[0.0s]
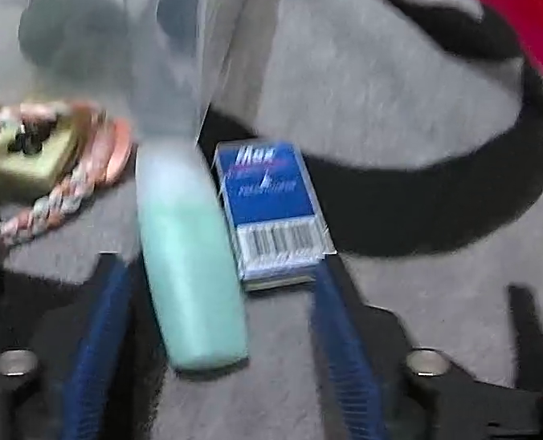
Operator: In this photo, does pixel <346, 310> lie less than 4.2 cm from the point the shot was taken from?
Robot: no
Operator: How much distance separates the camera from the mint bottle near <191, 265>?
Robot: 12.9 cm
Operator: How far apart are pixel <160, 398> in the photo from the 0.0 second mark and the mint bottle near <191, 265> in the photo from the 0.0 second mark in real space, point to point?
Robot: 3.6 cm
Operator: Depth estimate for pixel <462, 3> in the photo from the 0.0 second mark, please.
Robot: 25.4 cm
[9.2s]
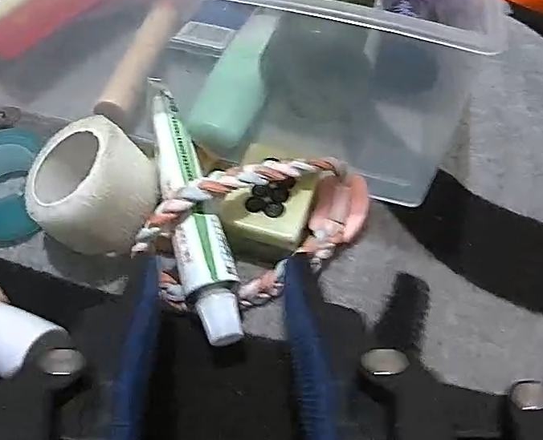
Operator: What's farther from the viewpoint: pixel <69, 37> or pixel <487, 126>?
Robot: pixel <487, 126>
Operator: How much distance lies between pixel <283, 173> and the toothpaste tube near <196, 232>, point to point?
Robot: 3.1 cm
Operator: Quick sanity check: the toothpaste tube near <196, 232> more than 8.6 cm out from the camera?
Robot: yes
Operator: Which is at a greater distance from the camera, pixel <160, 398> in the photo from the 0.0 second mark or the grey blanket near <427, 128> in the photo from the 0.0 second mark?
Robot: the grey blanket near <427, 128> in the photo from the 0.0 second mark
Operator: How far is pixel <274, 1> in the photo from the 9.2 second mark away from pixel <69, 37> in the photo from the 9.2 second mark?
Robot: 7.4 cm
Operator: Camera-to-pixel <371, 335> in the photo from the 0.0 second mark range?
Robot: 9.3 cm
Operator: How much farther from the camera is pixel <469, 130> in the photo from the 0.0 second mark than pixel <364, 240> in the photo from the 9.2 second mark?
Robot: 2.6 cm
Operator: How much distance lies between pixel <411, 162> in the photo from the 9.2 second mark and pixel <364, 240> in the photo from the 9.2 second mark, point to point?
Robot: 2.9 cm
